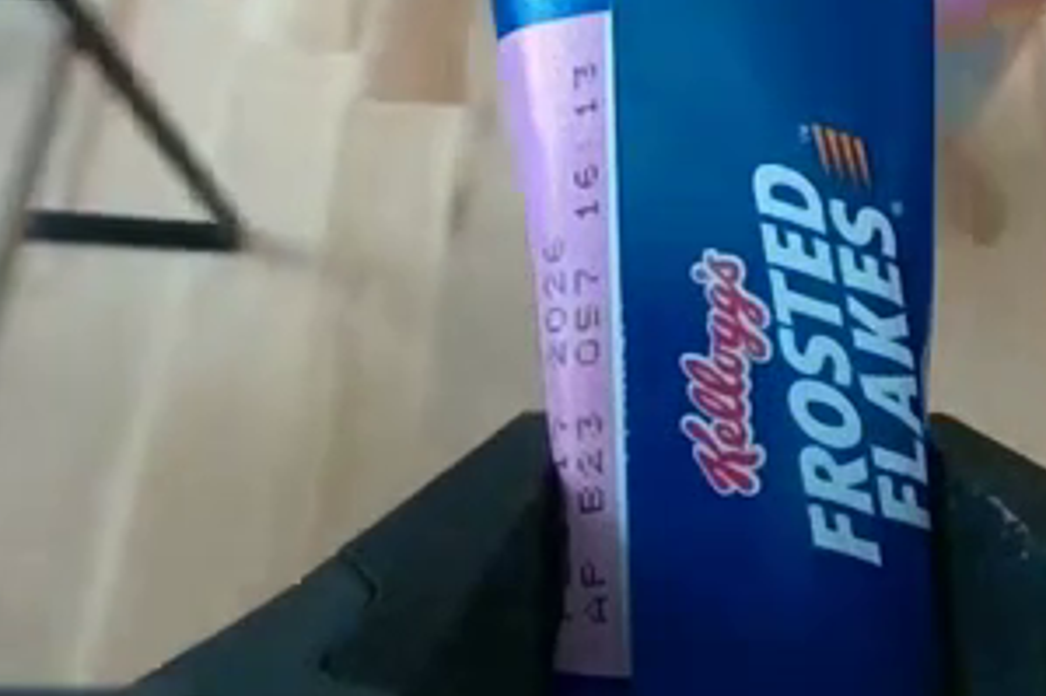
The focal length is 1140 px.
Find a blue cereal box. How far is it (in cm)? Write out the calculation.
Position in the image: (718, 64)
Endpoints: (544, 354), (925, 347)
Apparent size = sqrt((925 - 544)**2 + (354 - 347)**2) = 381 px
Physical size ~ 3.1 cm
Depth = focal length * physical size / apparent size = 1140 * 3.1 / 381 = 9.3 cm
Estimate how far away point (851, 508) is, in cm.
8.9
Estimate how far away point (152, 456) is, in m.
0.381
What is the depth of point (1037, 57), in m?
0.451
